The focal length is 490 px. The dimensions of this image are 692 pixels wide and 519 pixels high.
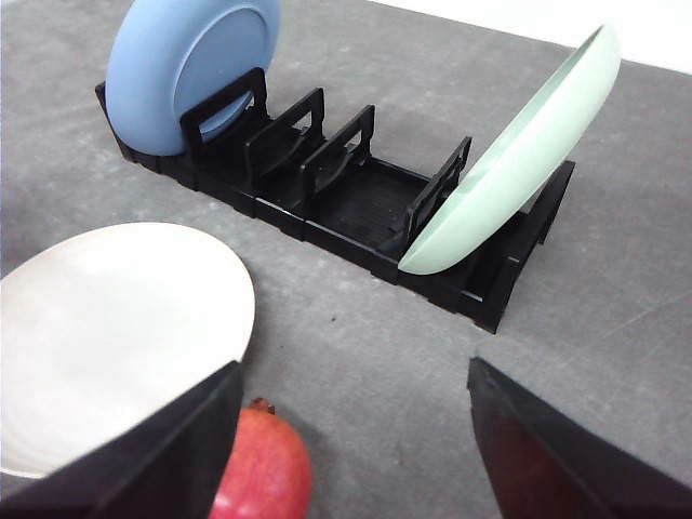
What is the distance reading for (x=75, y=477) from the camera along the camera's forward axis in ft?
0.24

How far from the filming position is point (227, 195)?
1.465 feet

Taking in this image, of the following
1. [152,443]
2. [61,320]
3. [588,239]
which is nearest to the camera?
[152,443]

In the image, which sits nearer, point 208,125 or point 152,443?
point 152,443

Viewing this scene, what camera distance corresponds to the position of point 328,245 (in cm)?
41.0

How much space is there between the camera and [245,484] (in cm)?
22.3

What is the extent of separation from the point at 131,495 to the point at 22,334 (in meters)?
0.35

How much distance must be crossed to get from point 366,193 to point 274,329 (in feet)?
0.53

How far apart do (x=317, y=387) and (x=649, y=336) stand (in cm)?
24.1

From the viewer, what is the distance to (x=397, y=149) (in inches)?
19.91

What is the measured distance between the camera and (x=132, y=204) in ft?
1.49

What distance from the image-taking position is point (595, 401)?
1.057 ft

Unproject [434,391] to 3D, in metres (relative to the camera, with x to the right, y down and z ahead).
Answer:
(0.053, 0.090, 0.328)

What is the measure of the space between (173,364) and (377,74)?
432 millimetres

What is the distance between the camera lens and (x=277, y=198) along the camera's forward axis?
0.43 meters

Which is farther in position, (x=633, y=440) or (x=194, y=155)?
(x=194, y=155)

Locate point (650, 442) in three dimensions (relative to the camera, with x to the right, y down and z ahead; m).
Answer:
(0.183, 0.115, 0.304)

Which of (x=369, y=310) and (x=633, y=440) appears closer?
(x=633, y=440)

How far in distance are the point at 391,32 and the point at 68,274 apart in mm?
519

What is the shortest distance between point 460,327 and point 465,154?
0.14m

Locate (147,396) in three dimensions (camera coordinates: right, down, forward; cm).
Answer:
(-13.9, 9.2, 32.8)

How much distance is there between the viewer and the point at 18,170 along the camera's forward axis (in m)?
0.49

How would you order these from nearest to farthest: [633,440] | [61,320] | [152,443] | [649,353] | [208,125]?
1. [152,443]
2. [633,440]
3. [649,353]
4. [61,320]
5. [208,125]
